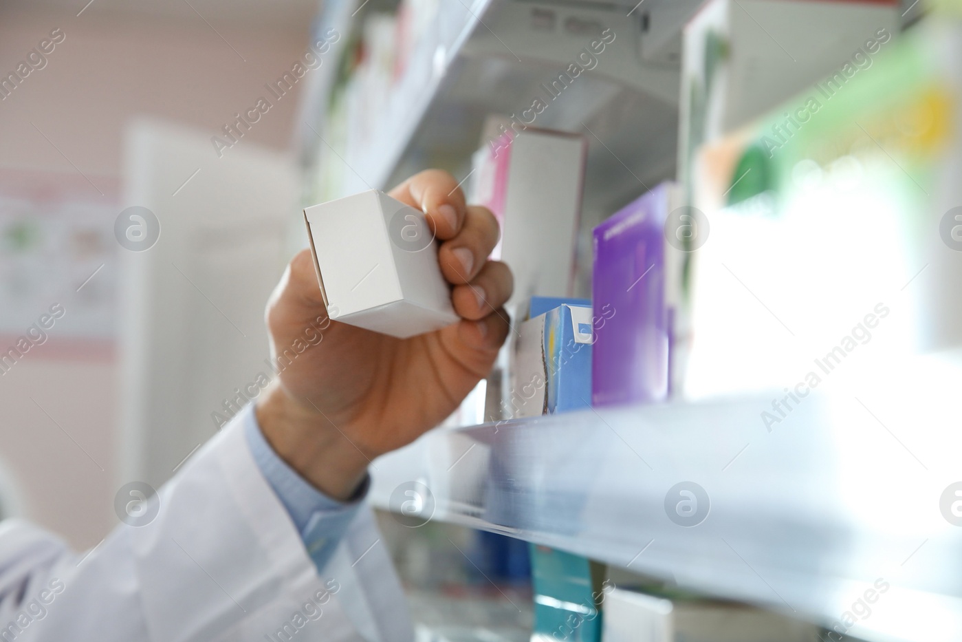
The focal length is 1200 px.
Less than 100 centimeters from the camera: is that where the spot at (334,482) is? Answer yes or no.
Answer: Yes.
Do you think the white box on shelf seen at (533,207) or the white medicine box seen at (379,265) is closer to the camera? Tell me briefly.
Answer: The white medicine box is in front.
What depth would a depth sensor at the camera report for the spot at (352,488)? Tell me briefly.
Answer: Maybe 80.9 centimeters.
